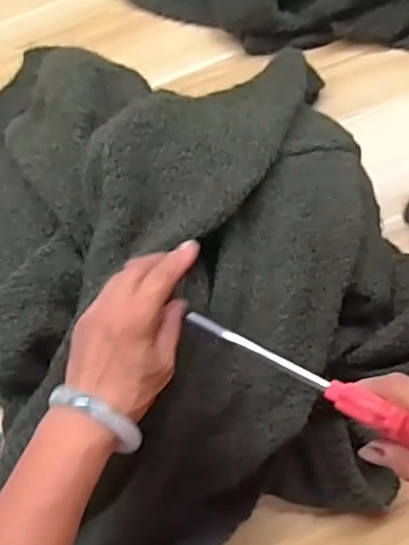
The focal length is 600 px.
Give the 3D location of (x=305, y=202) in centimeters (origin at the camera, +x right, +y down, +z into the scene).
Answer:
(8.7, -5.8, 53.5)

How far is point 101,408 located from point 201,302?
0.499 feet

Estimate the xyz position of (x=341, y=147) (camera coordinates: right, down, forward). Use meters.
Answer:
(0.125, -0.112, 0.576)

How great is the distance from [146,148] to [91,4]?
0.365 metres

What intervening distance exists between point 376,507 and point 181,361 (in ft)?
0.814

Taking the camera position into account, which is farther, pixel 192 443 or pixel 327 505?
pixel 327 505

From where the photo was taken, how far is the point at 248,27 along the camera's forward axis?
75.2 centimetres

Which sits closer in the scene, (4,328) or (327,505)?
(4,328)

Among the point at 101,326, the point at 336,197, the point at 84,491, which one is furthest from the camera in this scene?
the point at 336,197

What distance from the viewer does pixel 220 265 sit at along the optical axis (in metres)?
0.516

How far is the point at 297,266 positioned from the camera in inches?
19.96

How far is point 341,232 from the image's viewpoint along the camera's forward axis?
534mm

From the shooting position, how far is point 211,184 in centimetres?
51.9

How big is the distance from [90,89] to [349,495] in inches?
18.02

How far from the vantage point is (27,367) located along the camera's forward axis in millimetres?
469

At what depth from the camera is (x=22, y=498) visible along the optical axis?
349 millimetres

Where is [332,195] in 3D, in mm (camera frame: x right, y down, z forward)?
(111, -65, 543)

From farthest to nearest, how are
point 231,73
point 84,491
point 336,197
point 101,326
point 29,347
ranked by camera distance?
1. point 231,73
2. point 336,197
3. point 29,347
4. point 101,326
5. point 84,491

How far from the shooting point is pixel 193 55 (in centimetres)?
74.6

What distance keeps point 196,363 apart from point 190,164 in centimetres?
16.9

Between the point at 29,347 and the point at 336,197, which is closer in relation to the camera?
the point at 29,347

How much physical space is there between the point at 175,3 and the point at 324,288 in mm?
451

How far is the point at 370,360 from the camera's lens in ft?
1.809
